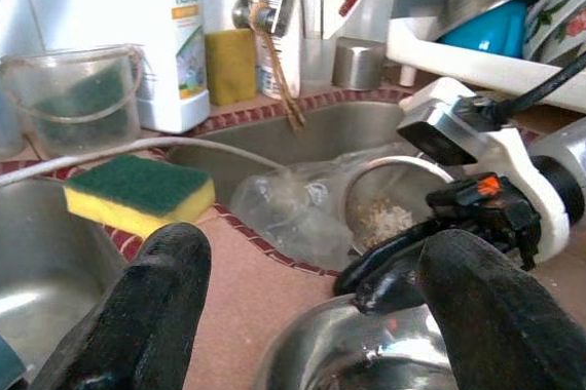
> If this image were displayed mirrored, would the bowl at column 562, row 0 show up on the left or right half?
a. left
b. right
a
> Splitting the image down the middle, would the right piece hold less or more of the green-and-yellow sponge than the left piece?
a. more
b. less
b
> Which side of the green-and-yellow sponge would you tap to send it toward the middle of the picture, right or left?
a. right
b. left
b
> To move the bowl at column 562, row 0 away from the middle of the image, do I slide it left or right?
a. left
b. right
b
